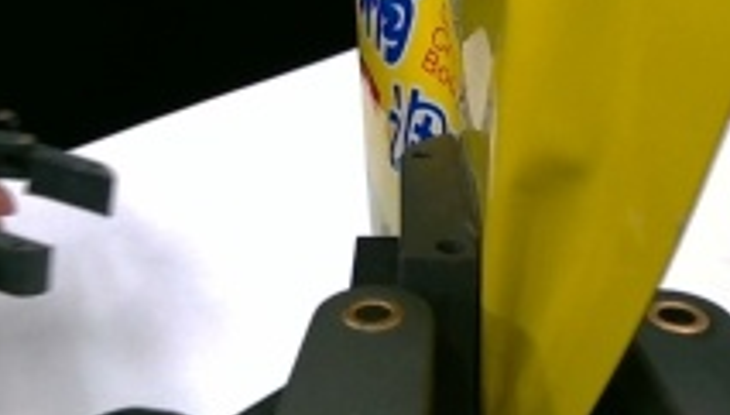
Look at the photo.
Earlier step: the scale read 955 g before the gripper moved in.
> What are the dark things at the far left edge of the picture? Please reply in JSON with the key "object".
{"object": "black gripper-like fingers"}
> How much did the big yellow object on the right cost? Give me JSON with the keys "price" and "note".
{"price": null, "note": "The price can't be told from the photo."}
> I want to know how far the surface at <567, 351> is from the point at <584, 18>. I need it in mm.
31 millimetres.
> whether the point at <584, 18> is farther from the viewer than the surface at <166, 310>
No.
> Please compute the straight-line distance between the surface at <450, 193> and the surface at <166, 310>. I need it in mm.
340 millimetres.
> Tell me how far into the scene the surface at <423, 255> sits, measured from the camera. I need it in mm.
83 millimetres.
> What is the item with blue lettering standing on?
A white surface
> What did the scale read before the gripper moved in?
The scale read 955 g before the gripper moved in.
